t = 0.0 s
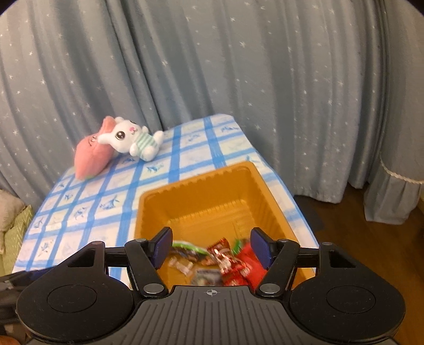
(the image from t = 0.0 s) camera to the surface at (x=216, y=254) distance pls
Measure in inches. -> Approximately 10.0 inches.
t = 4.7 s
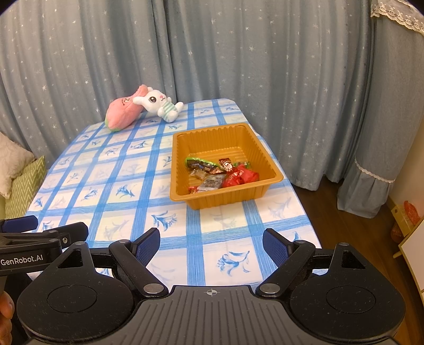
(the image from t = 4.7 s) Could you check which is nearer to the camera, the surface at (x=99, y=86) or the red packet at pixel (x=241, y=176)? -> The red packet at pixel (x=241, y=176).
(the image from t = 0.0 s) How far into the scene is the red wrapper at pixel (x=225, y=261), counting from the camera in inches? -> Approximately 9.6 inches.
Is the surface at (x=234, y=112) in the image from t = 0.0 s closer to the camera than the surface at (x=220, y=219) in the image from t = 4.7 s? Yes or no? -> No.
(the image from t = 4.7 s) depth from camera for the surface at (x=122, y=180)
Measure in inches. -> Approximately 20.4 inches.
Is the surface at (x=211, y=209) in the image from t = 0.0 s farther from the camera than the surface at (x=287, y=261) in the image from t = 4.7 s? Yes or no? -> Yes.
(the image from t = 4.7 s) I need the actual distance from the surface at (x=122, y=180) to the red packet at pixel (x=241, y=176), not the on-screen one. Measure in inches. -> Approximately 12.7 inches.
